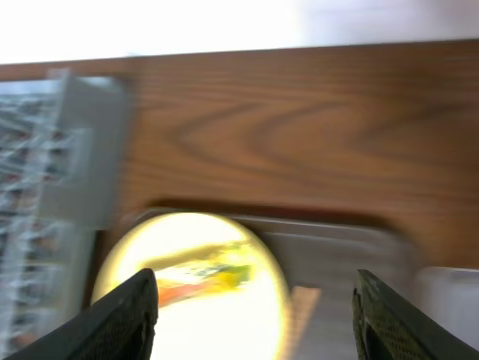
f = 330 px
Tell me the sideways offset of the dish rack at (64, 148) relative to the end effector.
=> About 18.8 centimeters to the left.
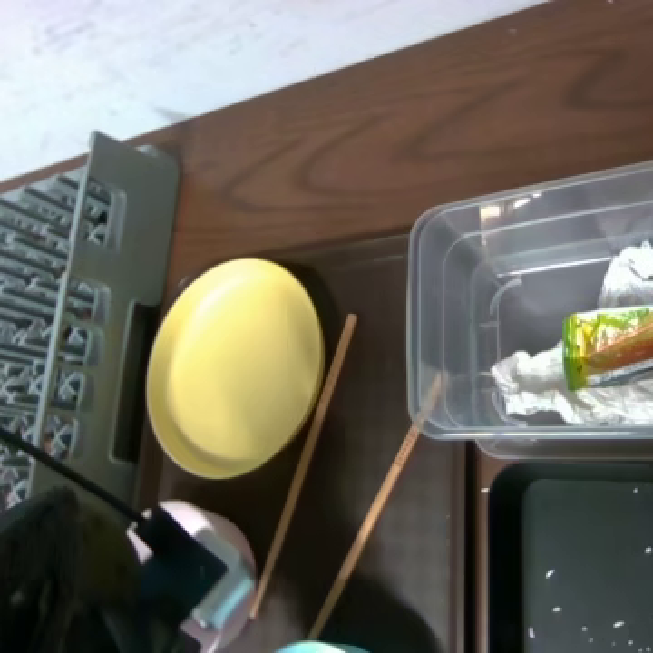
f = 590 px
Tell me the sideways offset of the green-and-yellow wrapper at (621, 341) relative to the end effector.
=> About 14.4 centimeters to the right.
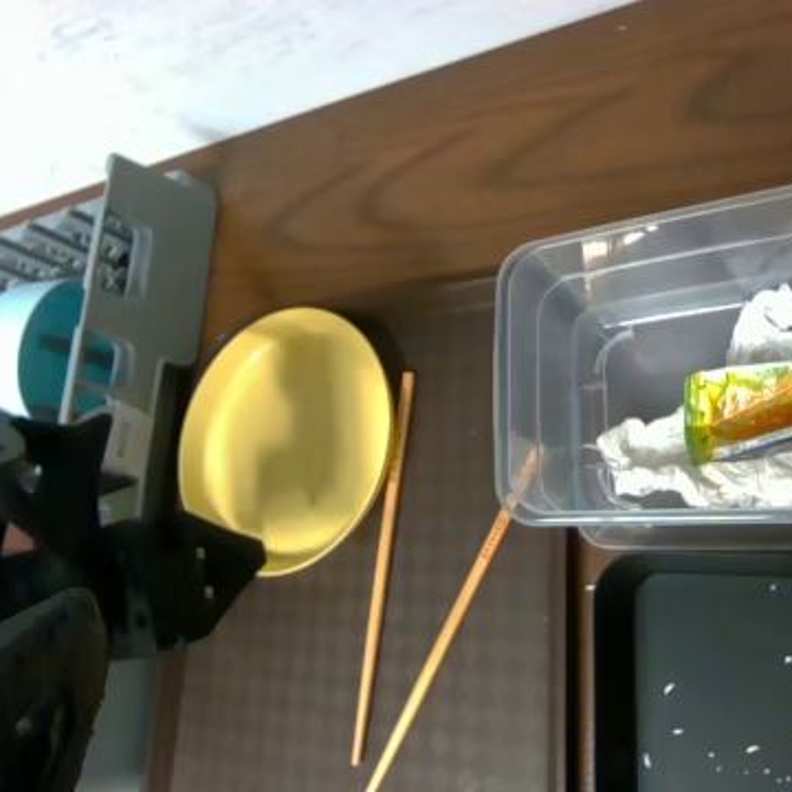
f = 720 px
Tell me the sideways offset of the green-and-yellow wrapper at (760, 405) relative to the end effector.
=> About 14.3 centimeters to the right.
